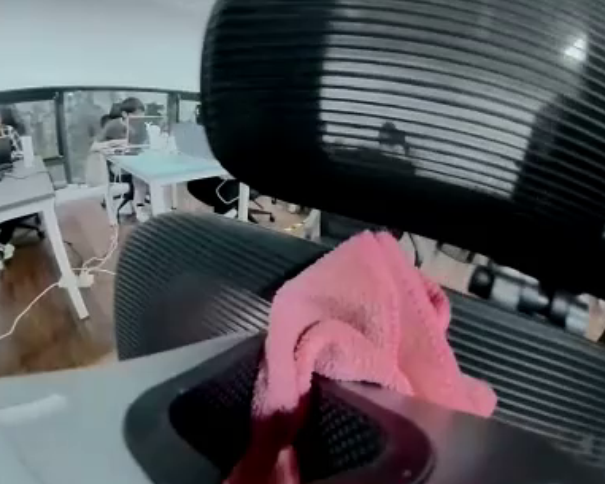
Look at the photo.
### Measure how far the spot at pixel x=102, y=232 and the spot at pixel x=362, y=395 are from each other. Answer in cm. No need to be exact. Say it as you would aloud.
two hundred forty-seven centimetres

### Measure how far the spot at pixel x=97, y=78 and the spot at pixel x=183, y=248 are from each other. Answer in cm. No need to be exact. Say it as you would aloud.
three hundred forty-three centimetres

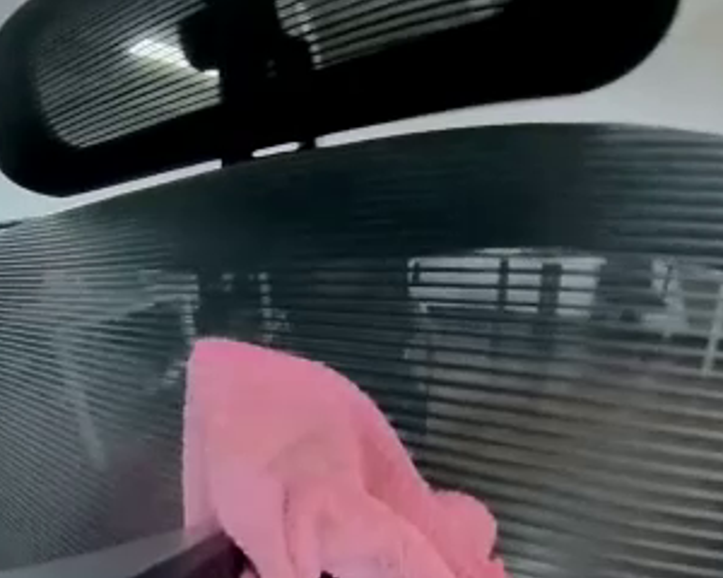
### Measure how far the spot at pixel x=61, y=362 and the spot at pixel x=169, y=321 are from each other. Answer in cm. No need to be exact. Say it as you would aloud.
nine centimetres

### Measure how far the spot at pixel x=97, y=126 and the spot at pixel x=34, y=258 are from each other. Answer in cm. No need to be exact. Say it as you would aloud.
ten centimetres

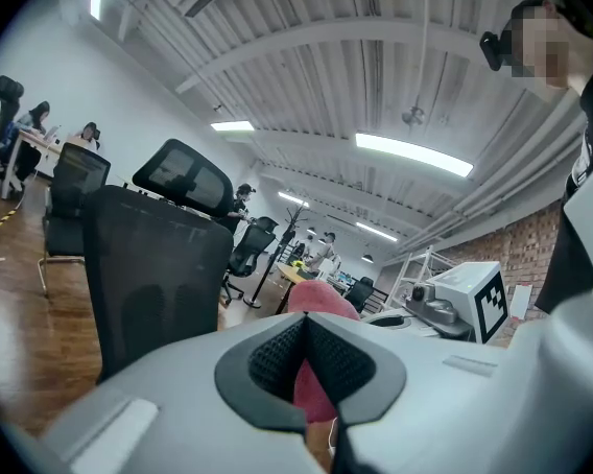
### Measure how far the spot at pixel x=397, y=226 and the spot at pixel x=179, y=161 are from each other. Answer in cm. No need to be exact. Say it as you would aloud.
four hundred forty-six centimetres

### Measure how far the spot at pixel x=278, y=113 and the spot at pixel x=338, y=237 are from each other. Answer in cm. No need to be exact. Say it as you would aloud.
three hundred seventy-six centimetres

